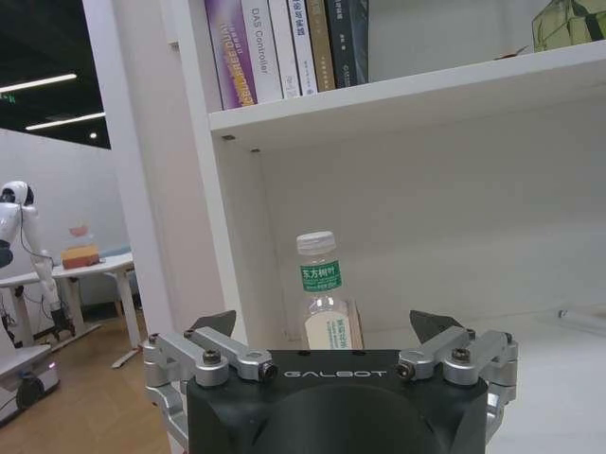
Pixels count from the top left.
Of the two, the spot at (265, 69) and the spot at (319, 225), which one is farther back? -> The spot at (319, 225)
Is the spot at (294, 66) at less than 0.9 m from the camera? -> Yes
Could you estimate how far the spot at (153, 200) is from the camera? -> 0.661 m
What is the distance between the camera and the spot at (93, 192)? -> 4.489 m
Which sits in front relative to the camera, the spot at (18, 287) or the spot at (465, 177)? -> The spot at (465, 177)
